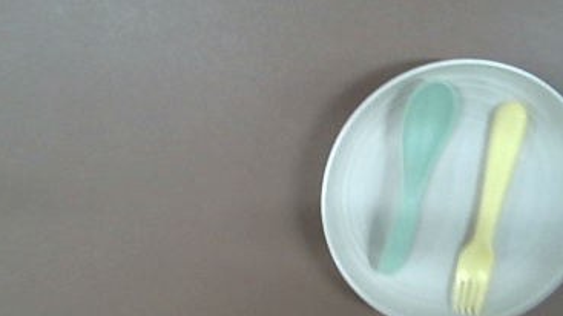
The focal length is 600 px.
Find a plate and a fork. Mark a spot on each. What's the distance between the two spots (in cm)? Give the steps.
Plate: pixel (549, 157), depth ≈ 43.8 cm
Fork: pixel (490, 204), depth ≈ 44.0 cm
Difference across the image ≈ 5.6 cm
Depth difference = 44.0 − 43.8 = 0.2 cm
Distance = √(difference across the image² + depth difference²) = √(5.6² + 0.2²) = 5.6 cm
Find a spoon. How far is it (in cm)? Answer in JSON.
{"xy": [411, 175], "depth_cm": 43.2}
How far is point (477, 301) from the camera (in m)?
0.457
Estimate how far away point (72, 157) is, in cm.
43.1
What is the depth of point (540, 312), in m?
0.473
